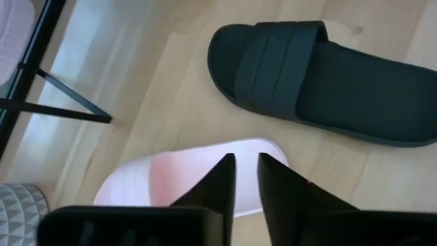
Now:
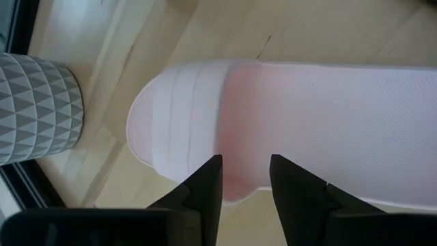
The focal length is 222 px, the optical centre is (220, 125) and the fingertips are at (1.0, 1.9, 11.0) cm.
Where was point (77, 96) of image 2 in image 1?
[43, 206]
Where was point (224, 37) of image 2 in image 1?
[152, 139]
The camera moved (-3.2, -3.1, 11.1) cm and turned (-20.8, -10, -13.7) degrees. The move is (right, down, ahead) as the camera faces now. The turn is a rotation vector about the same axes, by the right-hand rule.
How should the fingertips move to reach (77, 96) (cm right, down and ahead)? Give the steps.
Match in image 1: (43, 206)
Lens distortion: small, but there's too little parallax to triangulate reliably
Depth by eye ~ 27.7 cm
Right of the camera ~ -18.1 cm
Down from the camera ~ -3.7 cm
Offset = (right, down, depth) - fingertips = (-18.1, -3.7, 27.7) - (1.0, 1.9, 11.0) = (-19.1, -5.6, 16.7) cm
Between the fingers? no
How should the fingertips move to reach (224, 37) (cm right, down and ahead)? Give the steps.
Match in image 1: (152, 139)
Lens distortion: small
With the camera's turn undone = (152, 139) rotated by (20.8, 10, 13.7) degrees = (199, 45)
Shift in x = 199 - 224 = -25 px
Pixels from centre = 199 - 220 = -21 px
Depth = (focal length * move right - pixels from centre * move ahead) / shift = (222 * (-3.2) - (-21) * 11.1) / (-25) = (-710.4 - (-233.1)) / (-25) = -477.3 / (-25) = 19.1 cm
Right of the camera = (x - centre x) * depth / focal length = (224 - 220) * 19.1 / 222 = 0.3 cm
Down from the camera = (y - centre y) * depth / focal length = (37 - 125) * 19.1 / 222 = -7.6 cm
Offset = (right, down, depth) - fingertips = (0.3, -7.6, 19.1) - (1.0, 1.9, 11.0) = (-0.7, -9.5, 8.1) cm
Between the fingers? no
